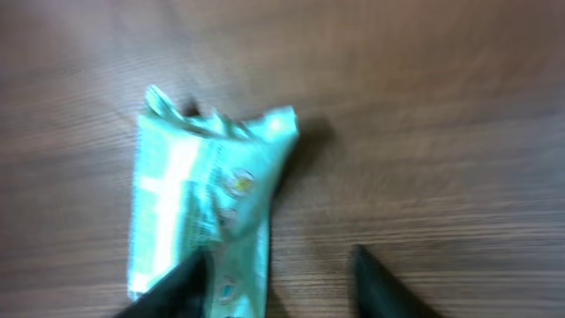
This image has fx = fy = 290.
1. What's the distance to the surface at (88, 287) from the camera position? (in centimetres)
17.4 centimetres
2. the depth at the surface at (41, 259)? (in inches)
7.2 inches
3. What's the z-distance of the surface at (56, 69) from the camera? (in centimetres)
17.9 centimetres
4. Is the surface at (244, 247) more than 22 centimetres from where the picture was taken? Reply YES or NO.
NO
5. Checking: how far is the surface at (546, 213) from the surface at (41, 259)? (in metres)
0.276 metres
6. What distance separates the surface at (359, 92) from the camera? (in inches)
5.3 inches
